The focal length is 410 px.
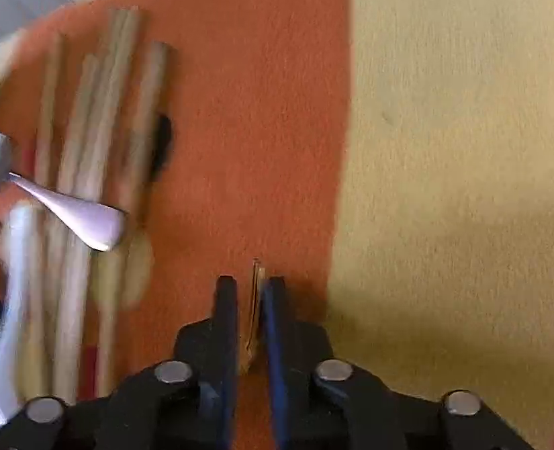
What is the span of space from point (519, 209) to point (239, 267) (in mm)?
99

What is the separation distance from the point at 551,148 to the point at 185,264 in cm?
14.1

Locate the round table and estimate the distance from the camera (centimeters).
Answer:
[473, 113], 13.4 centimeters

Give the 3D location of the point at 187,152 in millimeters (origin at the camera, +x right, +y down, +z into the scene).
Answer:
(-37, -30, 169)

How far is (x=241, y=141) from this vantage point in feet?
0.531

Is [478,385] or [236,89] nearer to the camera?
[478,385]

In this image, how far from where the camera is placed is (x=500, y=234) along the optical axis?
0.120m

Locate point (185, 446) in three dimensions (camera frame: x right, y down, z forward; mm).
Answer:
(-16, 41, 66)

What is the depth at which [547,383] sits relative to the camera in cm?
10.1

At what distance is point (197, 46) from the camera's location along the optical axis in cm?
18.7

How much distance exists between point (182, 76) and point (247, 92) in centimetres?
3.9

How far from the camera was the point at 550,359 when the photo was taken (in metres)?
0.103

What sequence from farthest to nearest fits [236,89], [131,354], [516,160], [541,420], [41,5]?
1. [41,5]
2. [236,89]
3. [131,354]
4. [516,160]
5. [541,420]

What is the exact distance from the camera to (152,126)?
0.178 meters

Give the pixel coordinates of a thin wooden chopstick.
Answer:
(256, 314)

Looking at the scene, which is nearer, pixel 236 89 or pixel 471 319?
pixel 471 319

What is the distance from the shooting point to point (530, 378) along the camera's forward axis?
0.341ft

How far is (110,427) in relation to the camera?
0.203 feet

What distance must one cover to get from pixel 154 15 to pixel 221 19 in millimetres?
51
